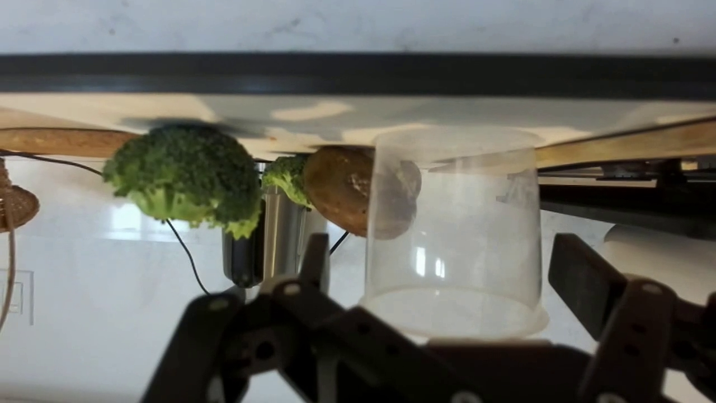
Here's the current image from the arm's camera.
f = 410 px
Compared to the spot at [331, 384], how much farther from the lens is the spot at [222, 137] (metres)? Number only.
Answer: 0.038
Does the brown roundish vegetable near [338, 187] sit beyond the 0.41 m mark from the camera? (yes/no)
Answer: No
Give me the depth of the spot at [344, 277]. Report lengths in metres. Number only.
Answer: 0.774
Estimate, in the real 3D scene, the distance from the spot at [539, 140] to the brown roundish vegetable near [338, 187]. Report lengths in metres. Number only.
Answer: 0.087
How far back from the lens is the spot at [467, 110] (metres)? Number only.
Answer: 0.107
